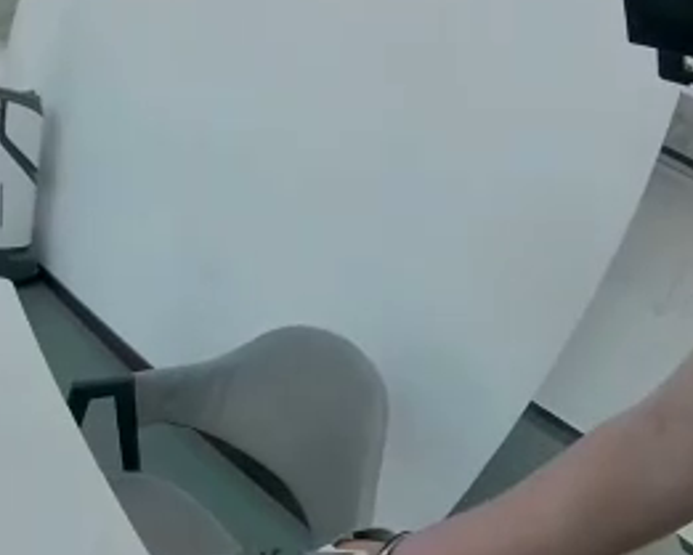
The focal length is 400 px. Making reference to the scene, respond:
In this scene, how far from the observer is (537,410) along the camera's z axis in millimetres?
3134

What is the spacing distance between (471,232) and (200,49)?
1149 millimetres

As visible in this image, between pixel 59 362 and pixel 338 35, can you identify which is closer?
pixel 338 35

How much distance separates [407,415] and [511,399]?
0.905 ft

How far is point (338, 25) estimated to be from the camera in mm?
1119

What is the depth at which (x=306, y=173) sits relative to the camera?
1.183 metres

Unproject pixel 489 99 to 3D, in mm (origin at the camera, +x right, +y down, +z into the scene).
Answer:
(353, -432, 964)

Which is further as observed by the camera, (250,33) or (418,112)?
(250,33)

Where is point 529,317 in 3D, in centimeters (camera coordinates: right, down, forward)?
(43.6, 8.4, 94.3)

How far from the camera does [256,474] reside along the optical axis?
4.076 feet

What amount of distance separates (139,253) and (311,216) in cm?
82.0

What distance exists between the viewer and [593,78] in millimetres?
861

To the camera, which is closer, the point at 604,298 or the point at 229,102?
the point at 229,102

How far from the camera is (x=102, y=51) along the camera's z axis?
160.8 cm

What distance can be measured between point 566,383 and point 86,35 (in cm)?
394.0

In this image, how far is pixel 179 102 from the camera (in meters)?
1.393

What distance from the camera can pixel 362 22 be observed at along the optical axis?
1088mm
